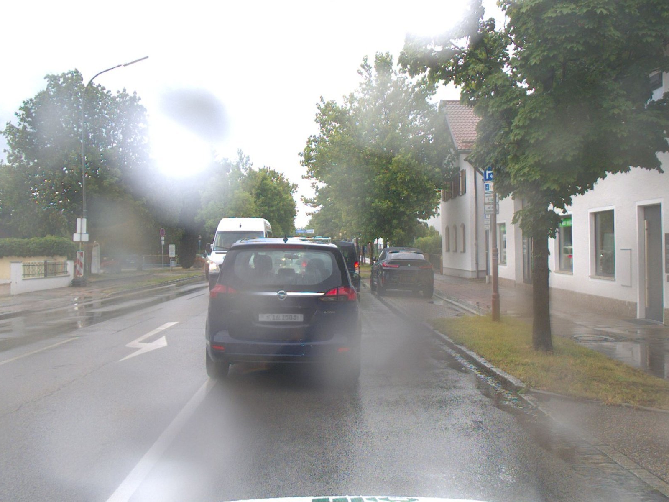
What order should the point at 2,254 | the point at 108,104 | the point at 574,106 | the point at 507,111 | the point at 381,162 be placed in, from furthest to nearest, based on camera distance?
the point at 108,104
the point at 381,162
the point at 2,254
the point at 507,111
the point at 574,106

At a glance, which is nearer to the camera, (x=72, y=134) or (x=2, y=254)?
(x=2, y=254)

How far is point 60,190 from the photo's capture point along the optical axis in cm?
3478

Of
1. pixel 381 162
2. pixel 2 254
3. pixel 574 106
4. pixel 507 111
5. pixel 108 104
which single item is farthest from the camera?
pixel 108 104

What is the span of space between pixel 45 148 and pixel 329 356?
3376 centimetres

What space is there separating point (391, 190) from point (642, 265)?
68.7 feet

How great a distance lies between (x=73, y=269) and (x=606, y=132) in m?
26.7

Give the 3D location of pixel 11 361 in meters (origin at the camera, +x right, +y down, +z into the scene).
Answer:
(-4.62, 1.51, 9.64)

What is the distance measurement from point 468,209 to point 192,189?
156 feet

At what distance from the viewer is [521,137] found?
847 cm

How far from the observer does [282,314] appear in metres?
7.18

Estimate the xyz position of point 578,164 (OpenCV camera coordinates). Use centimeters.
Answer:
(314, -106, 870)

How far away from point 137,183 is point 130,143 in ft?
12.1

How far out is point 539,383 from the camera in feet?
24.8

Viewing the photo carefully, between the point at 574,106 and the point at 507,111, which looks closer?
the point at 574,106

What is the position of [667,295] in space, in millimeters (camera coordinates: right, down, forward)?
(6722, 862, 13684)

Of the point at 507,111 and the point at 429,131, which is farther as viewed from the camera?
the point at 429,131

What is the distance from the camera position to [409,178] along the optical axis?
3291 centimetres

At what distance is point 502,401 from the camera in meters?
14.8

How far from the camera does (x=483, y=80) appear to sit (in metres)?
9.76

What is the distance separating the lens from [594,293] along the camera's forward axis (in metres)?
17.6

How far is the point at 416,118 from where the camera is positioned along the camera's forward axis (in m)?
36.0

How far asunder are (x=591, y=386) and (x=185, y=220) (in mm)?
54828
